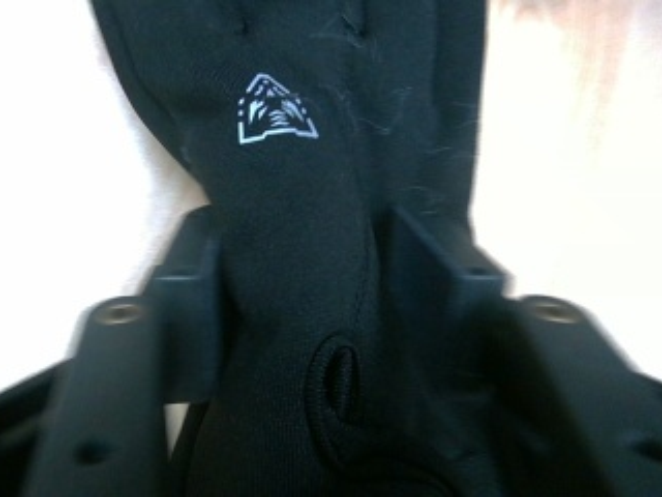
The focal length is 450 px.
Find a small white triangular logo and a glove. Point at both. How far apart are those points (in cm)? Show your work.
Small white triangular logo: at (276, 108), depth ≈ 9.7 cm
Glove: at (296, 272), depth ≈ 8.9 cm
Difference across the image ≈ 3.5 cm
Depth difference = 9.7 - 8.9 = 0.8 cm
Distance = sqrt(difference across the image^2 + depth difference^2) = sqrt(3.5^2 + 0.8^2) = 3.6 cm
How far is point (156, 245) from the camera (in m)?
0.109
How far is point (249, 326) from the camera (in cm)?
8.9
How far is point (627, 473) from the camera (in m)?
0.048
